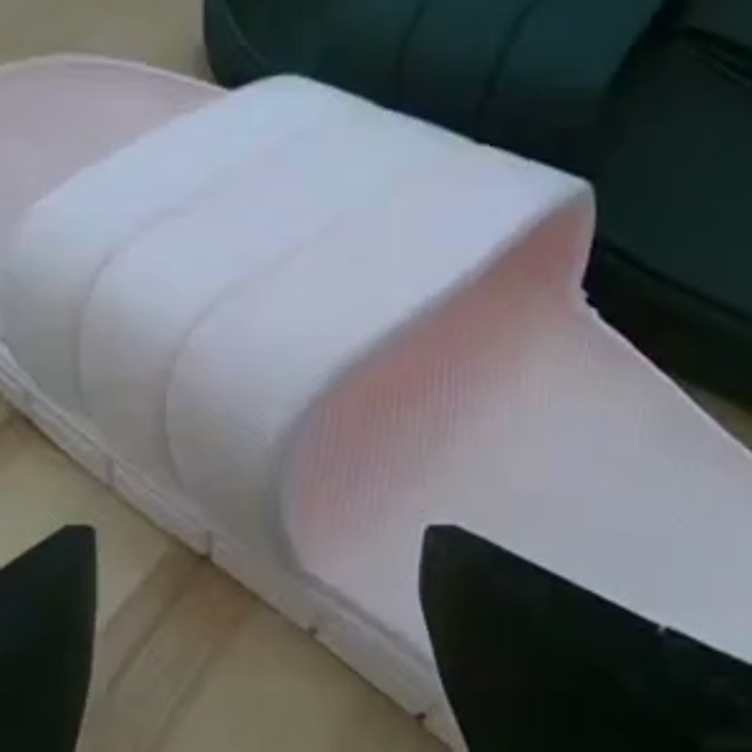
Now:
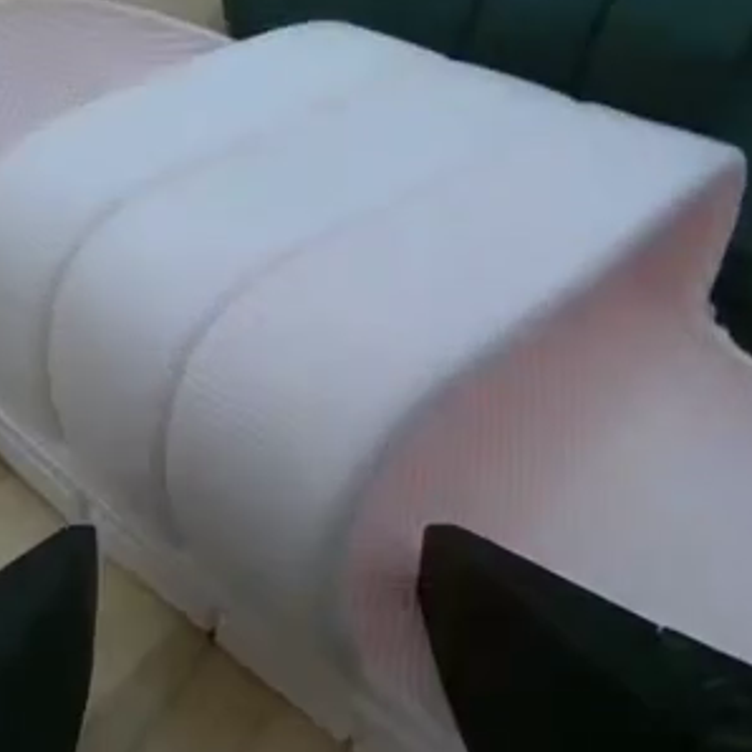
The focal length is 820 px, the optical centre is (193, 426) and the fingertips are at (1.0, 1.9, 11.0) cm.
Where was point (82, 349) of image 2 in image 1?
[102, 352]
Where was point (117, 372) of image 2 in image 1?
[129, 367]
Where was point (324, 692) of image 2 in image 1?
[290, 594]
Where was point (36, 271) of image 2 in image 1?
[68, 295]
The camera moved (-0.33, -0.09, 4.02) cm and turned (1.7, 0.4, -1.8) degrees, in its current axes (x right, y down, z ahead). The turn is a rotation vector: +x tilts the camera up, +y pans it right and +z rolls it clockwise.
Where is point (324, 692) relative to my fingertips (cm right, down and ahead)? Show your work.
In image 1: (290, 594)
Lens distortion: small
Without the rotation = (290, 594) rotated by (-1.7, -0.4, 1.8) degrees = (279, 622)
Shift in y = 622 − 692 = -70 px
Pixels from centre = 622 − 426 = 196 px
Depth = (focal length × move down − pixels from centre × move ahead) ÷ shift = (820 × (-0.09) − 196 × 4.02) ÷ (-70) = (-73.8 − 787.92) ÷ (-70) = -861.72 ÷ (-70) = 12.3 cm
Right of the camera = (x − centre x) × depth ÷ focal length = (324 − 193) × 12.3 ÷ 820 = 2.0 cm
Down from the camera = (y − centre y) × depth ÷ focal length = (692 − 426) × 12.3 ÷ 820 = 4.0 cm
Offset = (right, down, depth) − fingertips = (2.0, 4.0, 12.3) − (1.0, 1.9, 11.0) = (1.0, 2.1, 1.3) cm
Is that point where the fingertips would close? no
